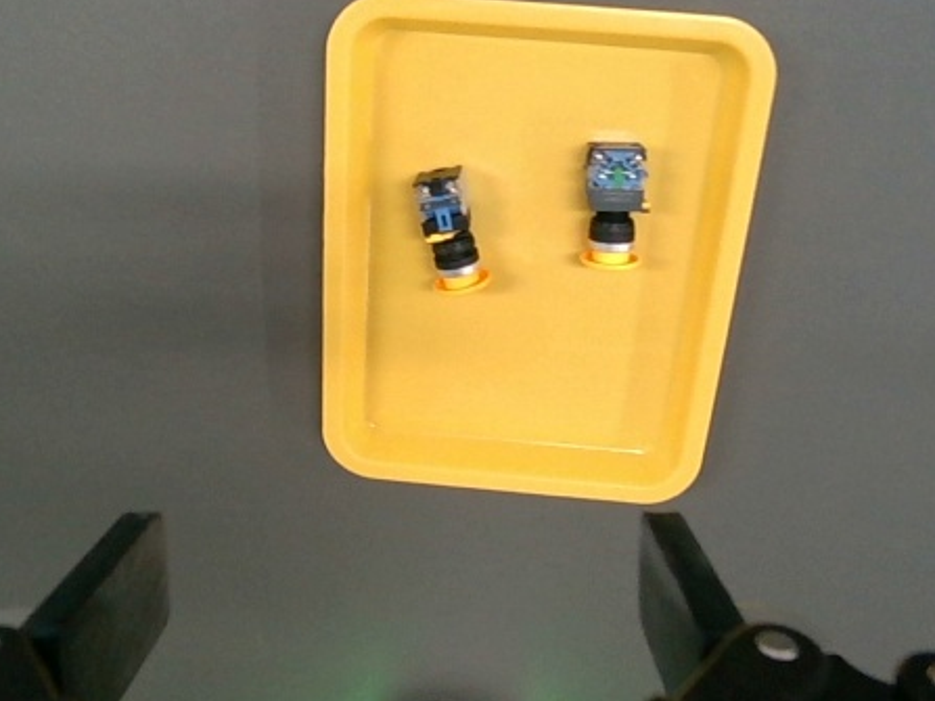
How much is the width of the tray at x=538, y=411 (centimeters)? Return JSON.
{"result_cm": 26.7}

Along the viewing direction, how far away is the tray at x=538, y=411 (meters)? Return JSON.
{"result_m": 0.586}

